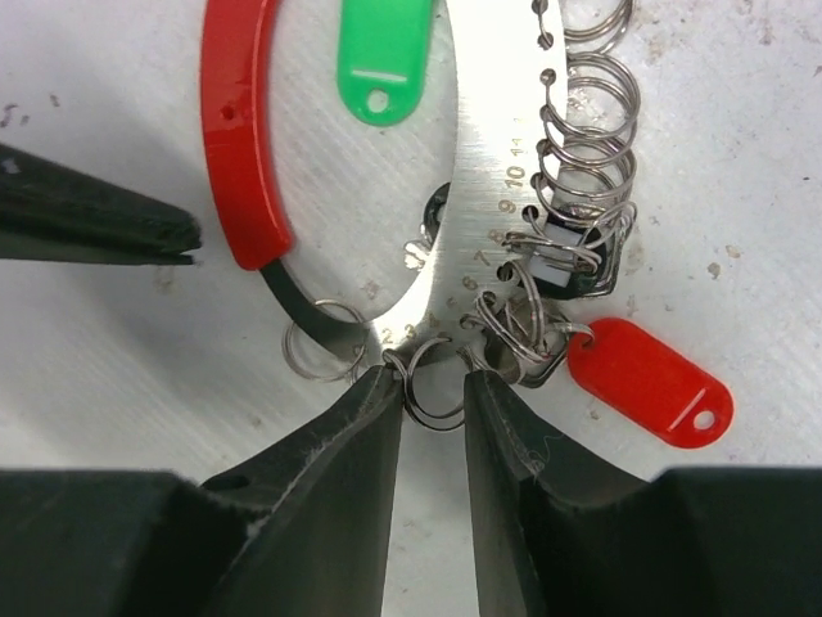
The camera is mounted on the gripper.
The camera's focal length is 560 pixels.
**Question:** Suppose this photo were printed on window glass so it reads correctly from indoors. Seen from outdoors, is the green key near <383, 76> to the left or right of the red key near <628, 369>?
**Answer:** right

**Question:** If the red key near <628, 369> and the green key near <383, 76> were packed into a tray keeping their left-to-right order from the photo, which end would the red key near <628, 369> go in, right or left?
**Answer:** right

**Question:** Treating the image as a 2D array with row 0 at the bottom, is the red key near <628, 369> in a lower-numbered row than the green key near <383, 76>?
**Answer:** yes

